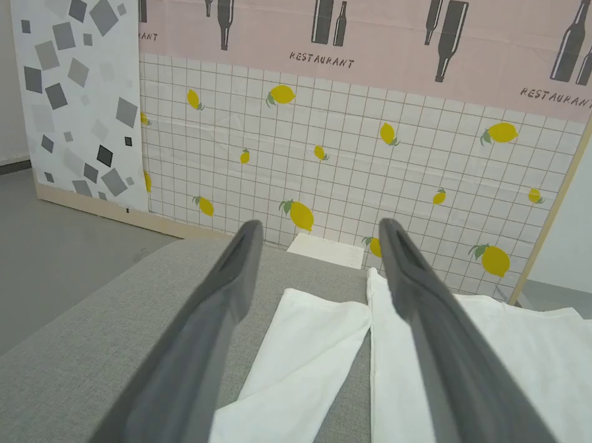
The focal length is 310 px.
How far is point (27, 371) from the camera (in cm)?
24.3
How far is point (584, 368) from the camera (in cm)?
31.4
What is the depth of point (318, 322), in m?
0.34
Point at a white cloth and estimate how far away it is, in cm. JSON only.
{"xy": [319, 328], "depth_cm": 32.7}
